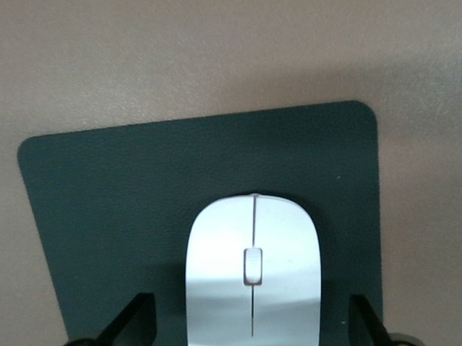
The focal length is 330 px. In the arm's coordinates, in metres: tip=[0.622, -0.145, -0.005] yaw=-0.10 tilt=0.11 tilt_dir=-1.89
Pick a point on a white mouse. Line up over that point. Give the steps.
White mouse: pixel (254, 296)
Going straight down, the gripper lands at: (252, 312)
Error right in the picture: about 0.004 m
Error up in the picture: about 0.022 m
Picture right, in the arm's axes = (cos(yaw), sin(yaw)) = (cos(-0.10), sin(-0.10)) = (0.995, -0.100)
Picture up, in the arm's axes = (-sin(yaw), cos(yaw)) = (0.100, 0.995)
Move = error right * picture right + error up * picture up = 0.004 * (0.995, -0.100) + 0.022 * (0.100, 0.995) = (0.006, 0.021) m
Target = tip + move = (0.622, -0.145) + (0.006, 0.021) = (0.628, -0.124) m
Distance to move = sqrt(0.006^2 + 0.021^2) = 0.022 m
Lined up already (within 0.02 m)? 0.022 >= 0.02, so no
